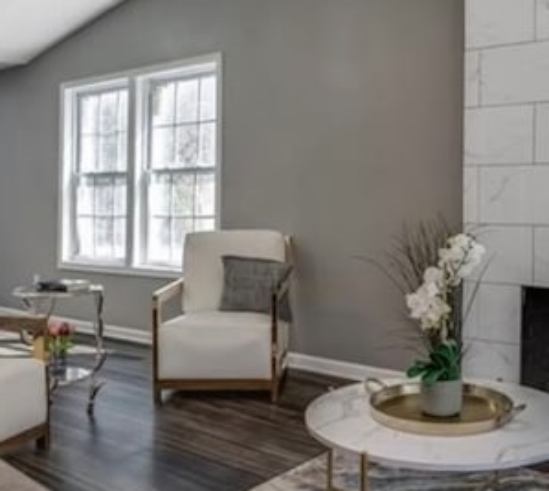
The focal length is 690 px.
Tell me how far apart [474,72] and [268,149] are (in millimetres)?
1628

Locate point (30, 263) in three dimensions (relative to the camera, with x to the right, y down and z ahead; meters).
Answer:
(-2.31, 0.15, 6.78)

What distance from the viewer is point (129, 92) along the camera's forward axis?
5800 mm

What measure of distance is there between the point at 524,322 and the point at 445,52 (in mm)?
1610

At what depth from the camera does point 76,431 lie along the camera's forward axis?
3.71m

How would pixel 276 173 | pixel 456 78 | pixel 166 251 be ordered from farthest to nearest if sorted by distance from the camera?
pixel 166 251
pixel 276 173
pixel 456 78

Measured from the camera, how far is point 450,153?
399 cm

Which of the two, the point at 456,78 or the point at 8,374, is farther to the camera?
the point at 456,78

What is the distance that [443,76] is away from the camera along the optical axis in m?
3.98

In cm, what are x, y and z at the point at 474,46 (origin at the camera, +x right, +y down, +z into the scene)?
(111, -110, 371)

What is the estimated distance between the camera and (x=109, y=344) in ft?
18.8

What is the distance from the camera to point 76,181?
6.40 m

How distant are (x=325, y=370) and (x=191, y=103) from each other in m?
2.33

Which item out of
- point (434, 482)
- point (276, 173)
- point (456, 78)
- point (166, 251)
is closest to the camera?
point (434, 482)

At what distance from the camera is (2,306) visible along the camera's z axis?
23.4 feet

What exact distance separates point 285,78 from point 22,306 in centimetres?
383

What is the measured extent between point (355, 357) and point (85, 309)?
2848 mm

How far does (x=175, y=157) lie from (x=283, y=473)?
3.13m

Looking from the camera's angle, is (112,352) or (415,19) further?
(112,352)

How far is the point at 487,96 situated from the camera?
369 centimetres

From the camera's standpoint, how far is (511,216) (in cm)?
368

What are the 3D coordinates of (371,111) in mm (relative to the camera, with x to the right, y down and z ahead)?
(618, -852, 4291)

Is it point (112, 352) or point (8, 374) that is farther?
point (112, 352)
